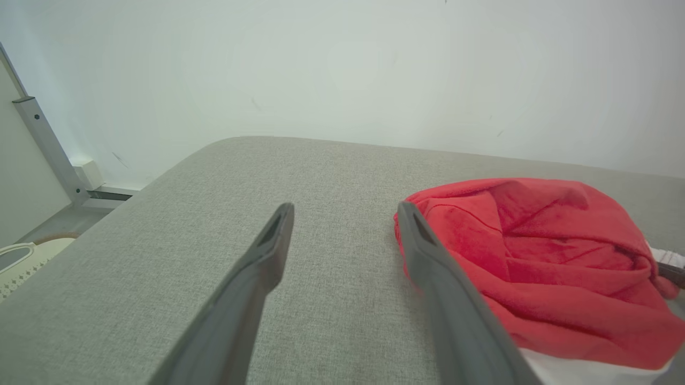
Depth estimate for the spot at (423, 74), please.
approximately 55.4cm
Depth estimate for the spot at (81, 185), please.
approximately 73.5cm
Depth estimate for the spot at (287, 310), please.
approximately 20.4cm
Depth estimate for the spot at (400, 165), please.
approximately 39.2cm
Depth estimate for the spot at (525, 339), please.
approximately 15.5cm
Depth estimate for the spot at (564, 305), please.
approximately 16.2cm
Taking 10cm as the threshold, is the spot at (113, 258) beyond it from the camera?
yep
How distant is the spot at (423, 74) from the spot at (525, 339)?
approximately 54.2cm
